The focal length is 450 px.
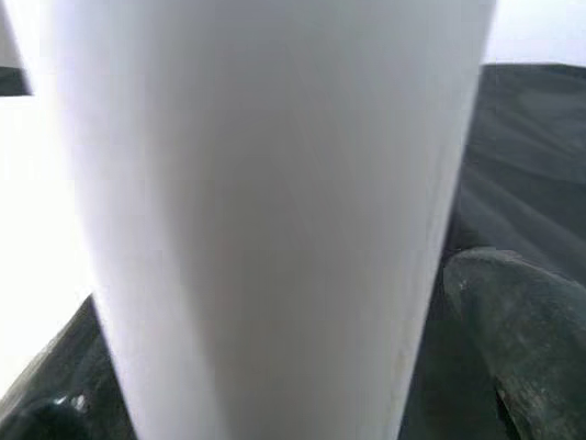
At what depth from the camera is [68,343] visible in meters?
0.062

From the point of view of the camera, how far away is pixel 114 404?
0.060 meters

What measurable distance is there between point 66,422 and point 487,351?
65mm

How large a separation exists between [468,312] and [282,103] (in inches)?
2.32

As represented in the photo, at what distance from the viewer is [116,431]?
0.199 feet

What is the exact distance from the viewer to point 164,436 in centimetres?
6.3

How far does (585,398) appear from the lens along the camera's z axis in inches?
2.29

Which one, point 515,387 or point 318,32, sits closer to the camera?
point 318,32

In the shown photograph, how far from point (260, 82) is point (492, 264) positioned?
5.7cm

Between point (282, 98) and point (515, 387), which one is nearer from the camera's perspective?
point (282, 98)

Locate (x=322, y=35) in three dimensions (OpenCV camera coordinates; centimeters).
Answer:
(0.3, -1.8, 4.5)

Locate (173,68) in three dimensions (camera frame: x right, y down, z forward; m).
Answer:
(-0.012, -0.015, 0.043)

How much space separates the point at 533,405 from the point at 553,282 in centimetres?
1.9

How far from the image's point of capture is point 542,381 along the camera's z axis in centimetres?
6.5

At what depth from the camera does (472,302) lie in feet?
0.265

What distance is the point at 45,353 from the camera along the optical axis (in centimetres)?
6.9

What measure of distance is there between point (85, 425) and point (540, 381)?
0.064 m

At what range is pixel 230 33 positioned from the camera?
4.2 centimetres

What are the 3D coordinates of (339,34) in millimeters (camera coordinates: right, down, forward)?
(5, -19, 47)

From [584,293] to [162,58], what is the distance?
6.8cm

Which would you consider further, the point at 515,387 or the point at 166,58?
the point at 515,387
